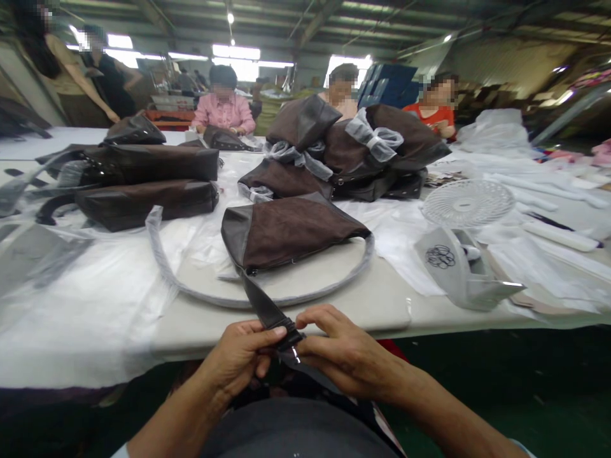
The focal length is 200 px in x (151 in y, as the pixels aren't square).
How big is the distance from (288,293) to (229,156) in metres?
0.96

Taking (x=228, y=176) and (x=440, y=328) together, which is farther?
(x=228, y=176)

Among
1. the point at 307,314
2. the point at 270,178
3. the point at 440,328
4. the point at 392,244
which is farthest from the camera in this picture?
the point at 270,178

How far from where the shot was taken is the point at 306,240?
1.405 feet

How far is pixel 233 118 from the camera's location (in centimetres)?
138.1

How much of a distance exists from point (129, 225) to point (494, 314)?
826 mm

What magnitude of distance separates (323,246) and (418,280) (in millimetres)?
229

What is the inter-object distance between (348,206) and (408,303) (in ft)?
1.30

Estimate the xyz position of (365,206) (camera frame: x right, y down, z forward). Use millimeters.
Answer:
(194, -102, 722)

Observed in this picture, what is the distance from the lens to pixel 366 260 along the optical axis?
1.519ft

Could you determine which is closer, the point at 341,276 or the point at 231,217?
the point at 231,217

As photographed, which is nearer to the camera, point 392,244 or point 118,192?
point 118,192

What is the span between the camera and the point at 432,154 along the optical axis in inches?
25.98

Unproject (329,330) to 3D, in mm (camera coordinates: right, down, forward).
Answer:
(26, 160, 246)

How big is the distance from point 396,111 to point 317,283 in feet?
2.44

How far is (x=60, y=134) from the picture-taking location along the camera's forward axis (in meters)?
0.88

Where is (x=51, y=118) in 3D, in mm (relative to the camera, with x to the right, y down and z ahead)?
(-2097, -1226, 1266)

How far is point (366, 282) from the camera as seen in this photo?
471mm

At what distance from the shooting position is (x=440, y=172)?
0.95m

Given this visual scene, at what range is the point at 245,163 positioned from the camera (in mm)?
908

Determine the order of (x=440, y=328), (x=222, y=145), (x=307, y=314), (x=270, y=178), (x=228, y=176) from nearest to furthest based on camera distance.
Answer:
(x=307, y=314) → (x=440, y=328) → (x=270, y=178) → (x=228, y=176) → (x=222, y=145)

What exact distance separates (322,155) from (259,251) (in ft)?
1.72

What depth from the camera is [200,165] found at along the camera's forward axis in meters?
0.53
